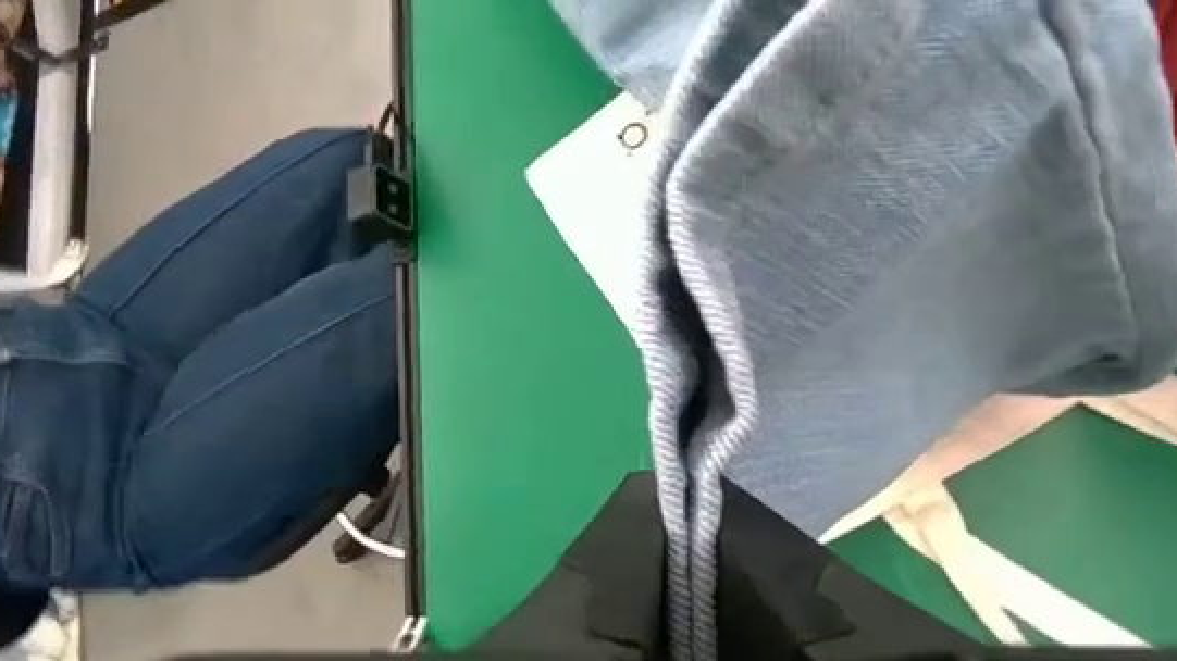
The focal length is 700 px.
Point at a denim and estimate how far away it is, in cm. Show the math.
Pixel: (183, 398)
Endpoints: (150, 222), (164, 585)
Apparent size = √((164 − 150)² + (585 − 222)²) = 363 px
True size ≈ 39.5 cm
Depth = focal length × true size ÷ apparent size = 700 × 39.5 ÷ 363 = 76.2 cm
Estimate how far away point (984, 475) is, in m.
0.399
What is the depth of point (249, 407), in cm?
69.9
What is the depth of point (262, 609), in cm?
157.5
